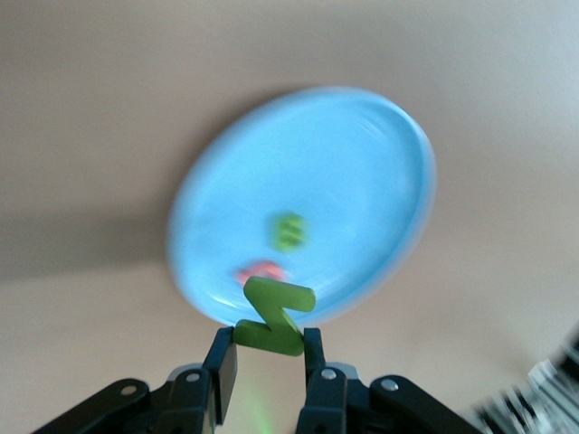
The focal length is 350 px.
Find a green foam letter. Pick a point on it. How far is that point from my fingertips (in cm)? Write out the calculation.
Where the fingertips would meet: at (268, 345), depth ≈ 16.4 cm
Green foam letter: at (273, 317), depth ≈ 15.2 cm
Forward = object depth − fingertip depth = 15.2 − 16.4 = -1.2 cm
Right of the fingertips ≈ 0.3 cm
Down from the fingertips ≈ -1.7 cm
Total distance = √(forward² + right² + down²) = √((-1.2)² + 0.3² + (-1.7)²) = 2.1 cm
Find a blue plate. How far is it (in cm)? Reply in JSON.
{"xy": [362, 155], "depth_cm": 25.6}
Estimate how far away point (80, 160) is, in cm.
18.7
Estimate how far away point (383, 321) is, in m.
0.404
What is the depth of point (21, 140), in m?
0.172
